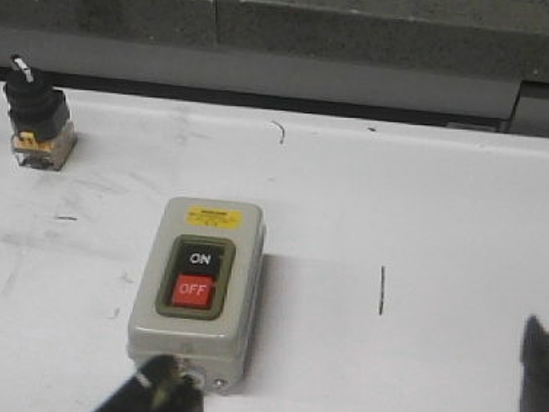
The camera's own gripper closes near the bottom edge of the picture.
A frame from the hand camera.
Operator: which way to nudge the arm for the grey switch box at (198, 293), left or right
Options: right | left
Robot: left
Operator: Depth of the grey switch box at (198, 293) from the viewer?
Options: 247 mm | 362 mm
Robot: 362 mm
